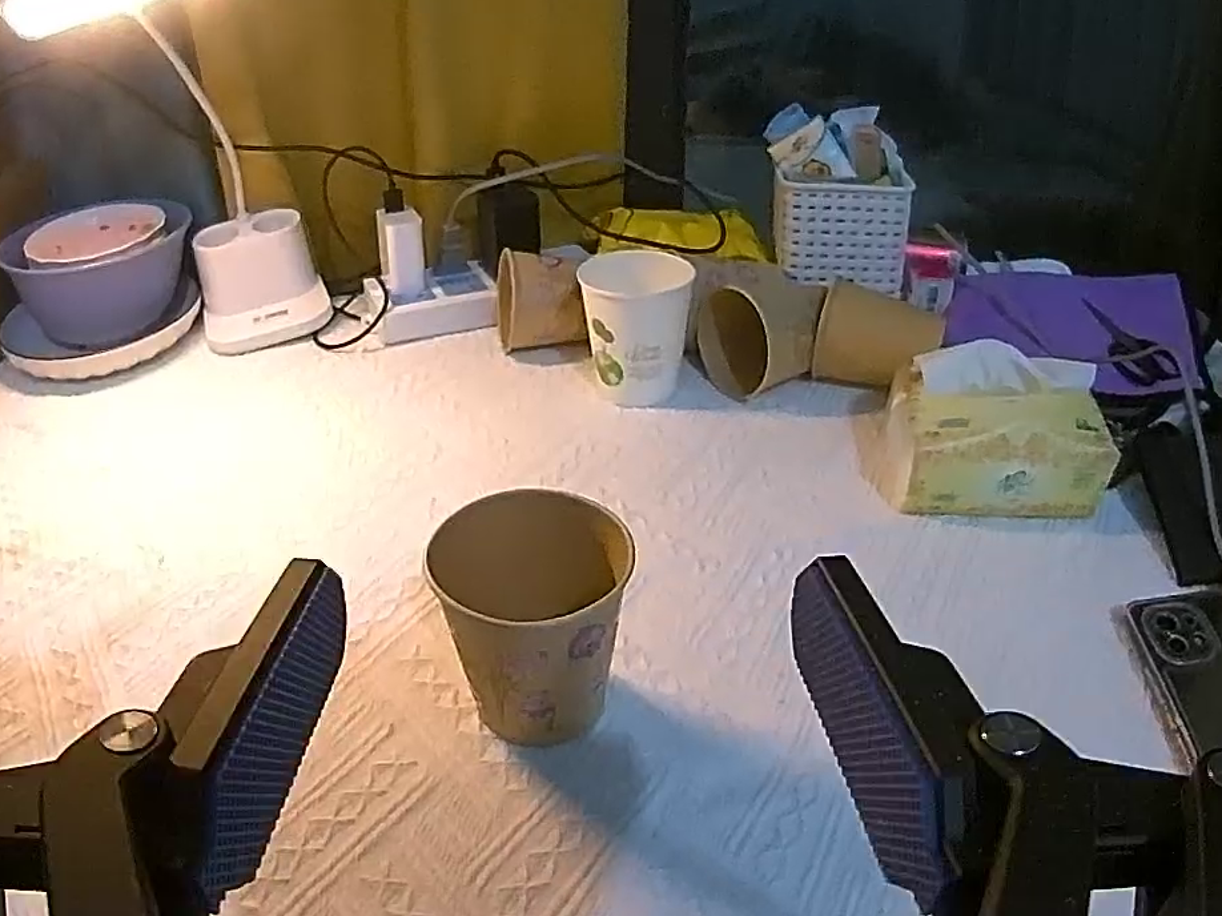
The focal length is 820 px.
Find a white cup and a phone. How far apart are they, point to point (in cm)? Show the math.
White cup: pixel (634, 294), depth ≈ 47.2 cm
Phone: pixel (1218, 691), depth ≈ 25.4 cm
Offset in the image plane ≈ 31.0 cm
Depth offset = 47.2 - 25.4 = 21.8 cm
Distance = √(offset in the image plane² + depth offset²) = √(31.0² + 21.8²) = 37.9 cm
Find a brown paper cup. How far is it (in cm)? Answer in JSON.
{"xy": [530, 571], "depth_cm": 31.2}
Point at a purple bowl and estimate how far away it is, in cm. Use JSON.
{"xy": [101, 301], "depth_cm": 52.4}
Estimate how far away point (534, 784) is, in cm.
27.8
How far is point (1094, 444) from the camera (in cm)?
36.3
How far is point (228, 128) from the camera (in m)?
0.56
